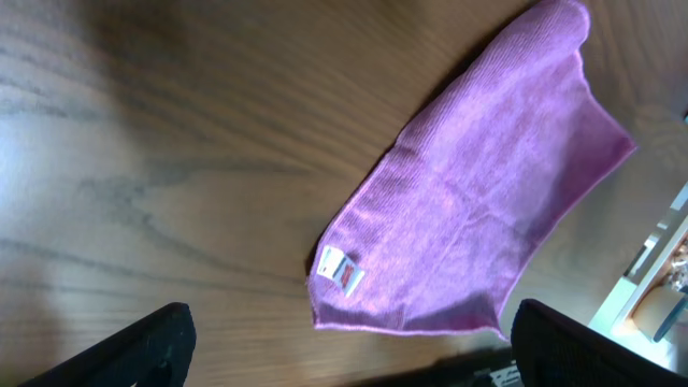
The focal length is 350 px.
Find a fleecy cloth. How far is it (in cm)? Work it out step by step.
Position in the image: (496, 160)
Opposite edges: (381, 331), (586, 35)
Apparent size = √((586 − 381)² + (331 − 35)²) = 360 px
Physical size ≈ 29.1 cm
Distance from the camera = focal length × physical size / apparent size = 350 × 29.1 / 360 = 28.3 cm
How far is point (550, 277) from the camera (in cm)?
53.9
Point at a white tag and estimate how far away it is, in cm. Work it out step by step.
Position in the image: (338, 268)
Opposite edges: (331, 278), (347, 257)
Apparent size = √((347 − 331)² + (278 − 257)²) = 26 px
Physical size ≈ 2.0 cm
Distance from the camera = focal length × physical size / apparent size = 350 × 2.0 / 26 = 26.9 cm
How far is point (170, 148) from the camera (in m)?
0.159
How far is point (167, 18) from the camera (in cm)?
13.6
